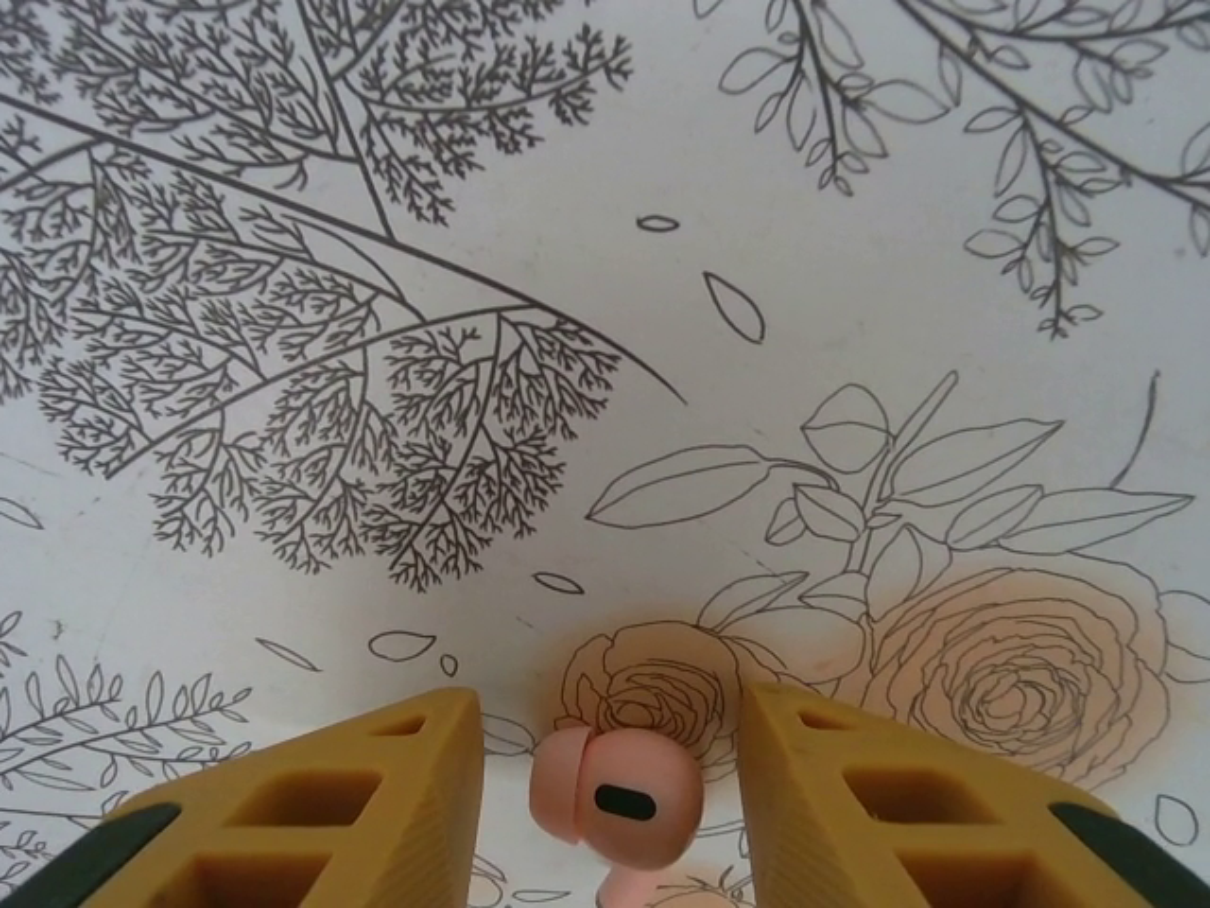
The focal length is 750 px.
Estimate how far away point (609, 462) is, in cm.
8.2
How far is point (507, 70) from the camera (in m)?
0.07
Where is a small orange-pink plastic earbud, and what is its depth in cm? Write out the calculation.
Pixel: (624, 793)
Edges: (534, 818), (700, 818)
Size in the image = 700 − 534 = 166 px
True size ≈ 2.1 cm
Distance = focal length × true size ÷ size in the image = 750 × 2.1 ÷ 166 = 9.5 cm
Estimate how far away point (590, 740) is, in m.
0.09
